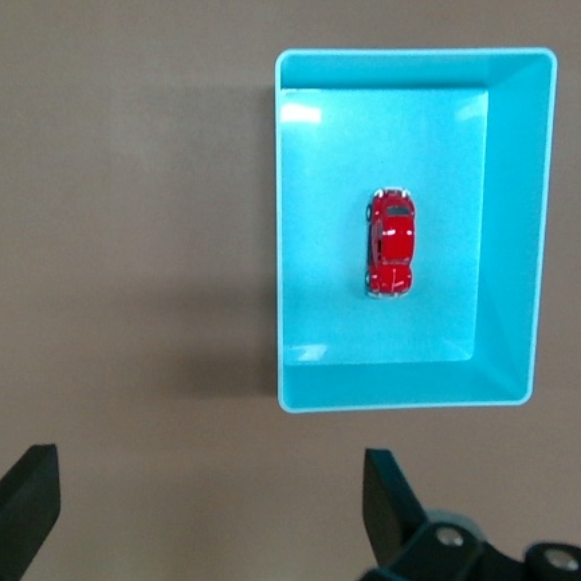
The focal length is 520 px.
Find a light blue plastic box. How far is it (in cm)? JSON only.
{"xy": [442, 124], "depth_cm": 54.5}
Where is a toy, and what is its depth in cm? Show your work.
Location: (391, 207)
Edges: (389, 296), (391, 188)
Apparent size = √((391 − 389)² + (296 − 188)²) = 108 px
True size ≈ 11.1 cm
Depth = focal length × true size ÷ apparent size = 520 × 11.1 ÷ 108 = 53.4 cm
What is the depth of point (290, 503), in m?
0.603
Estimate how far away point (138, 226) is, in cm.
54.9
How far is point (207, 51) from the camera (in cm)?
52.5
